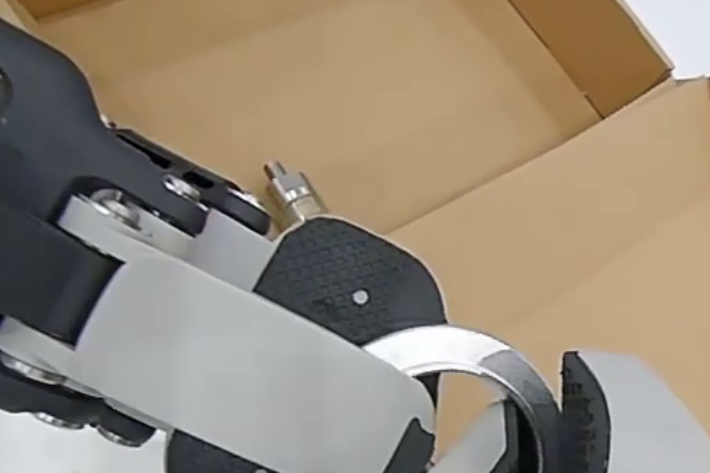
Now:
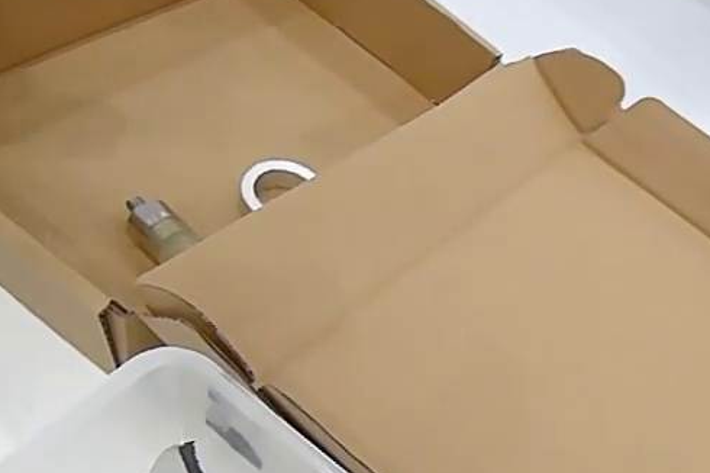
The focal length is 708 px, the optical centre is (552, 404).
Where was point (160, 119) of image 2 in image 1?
[308, 68]
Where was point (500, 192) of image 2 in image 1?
[647, 225]
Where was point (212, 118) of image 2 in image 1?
[361, 75]
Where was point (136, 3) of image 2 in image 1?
out of view
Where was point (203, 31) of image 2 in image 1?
out of view
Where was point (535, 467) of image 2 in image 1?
out of view
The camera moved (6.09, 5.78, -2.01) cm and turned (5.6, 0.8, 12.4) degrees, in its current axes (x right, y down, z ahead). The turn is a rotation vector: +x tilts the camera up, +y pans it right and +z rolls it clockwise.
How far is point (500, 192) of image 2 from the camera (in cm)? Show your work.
Match in image 1: (647, 225)
Lens distortion: small
With the camera's turn undone = (647, 225) rotated by (-5.6, -0.8, -12.4) degrees = (603, 282)
Disparity in x = 603 - 500 = 103 px
Pixels from centre = 603 - 552 = 51 px
Depth = (focal length * move right - pixels from centre * move ahead) / disparity = (708 * 6.09 - 51 * (-2.01)) / 103 = (4311.72 - (-102.51)) / 103 = 4414.23 / 103 = 42.9 cm
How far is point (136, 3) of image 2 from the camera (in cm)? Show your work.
Match in image 1: out of view, so can't triangulate
Depth by eye ≈ 45.2 cm
